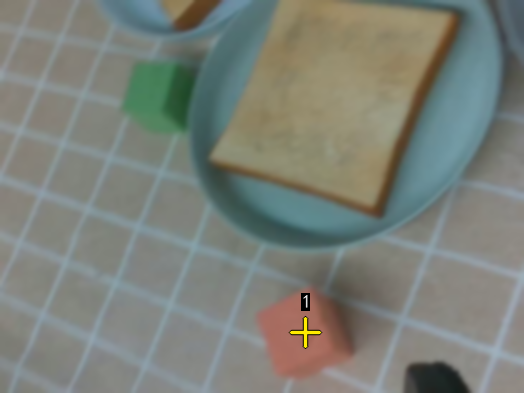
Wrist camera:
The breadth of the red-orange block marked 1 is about 5 cm.
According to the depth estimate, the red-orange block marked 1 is 34 cm from the camera.
